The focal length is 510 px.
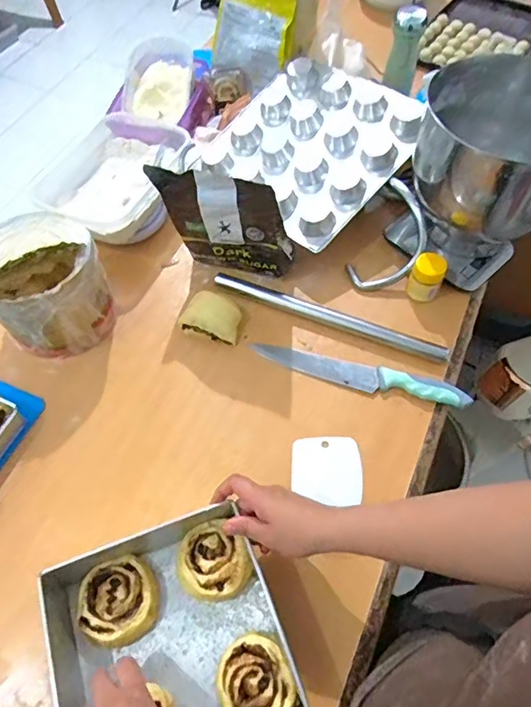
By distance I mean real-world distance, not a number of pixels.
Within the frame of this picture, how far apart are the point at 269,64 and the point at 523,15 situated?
26.64 inches

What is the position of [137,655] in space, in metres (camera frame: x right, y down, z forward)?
(-0.131, 0.311, 0.522)

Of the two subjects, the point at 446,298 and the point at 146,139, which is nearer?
the point at 446,298

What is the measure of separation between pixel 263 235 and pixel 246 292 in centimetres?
10.6

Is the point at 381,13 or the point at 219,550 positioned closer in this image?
the point at 219,550

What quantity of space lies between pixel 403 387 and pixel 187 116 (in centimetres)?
63.5

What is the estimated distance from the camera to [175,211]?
672 millimetres

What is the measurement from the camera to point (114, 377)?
0.678m

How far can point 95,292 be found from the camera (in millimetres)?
678

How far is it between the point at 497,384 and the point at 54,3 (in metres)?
2.538

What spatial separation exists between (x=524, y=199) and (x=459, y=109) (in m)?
0.158

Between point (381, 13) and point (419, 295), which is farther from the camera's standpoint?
point (381, 13)

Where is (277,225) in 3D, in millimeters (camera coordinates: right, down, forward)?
(16, -174, 687)

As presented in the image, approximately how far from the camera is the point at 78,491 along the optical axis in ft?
2.021

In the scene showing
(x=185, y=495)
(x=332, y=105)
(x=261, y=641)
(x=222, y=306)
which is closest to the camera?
(x=261, y=641)

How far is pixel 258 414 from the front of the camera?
25.93 inches

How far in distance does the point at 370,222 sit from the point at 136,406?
470mm

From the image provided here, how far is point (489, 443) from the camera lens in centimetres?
119.8

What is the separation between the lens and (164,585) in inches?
22.02

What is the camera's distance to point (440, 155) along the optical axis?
69.4 cm

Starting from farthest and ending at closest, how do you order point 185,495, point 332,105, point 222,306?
point 332,105
point 222,306
point 185,495

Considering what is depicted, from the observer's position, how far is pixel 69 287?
0.627 meters

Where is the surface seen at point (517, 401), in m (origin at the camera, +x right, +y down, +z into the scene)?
(0.502, 0.097, 1.010)
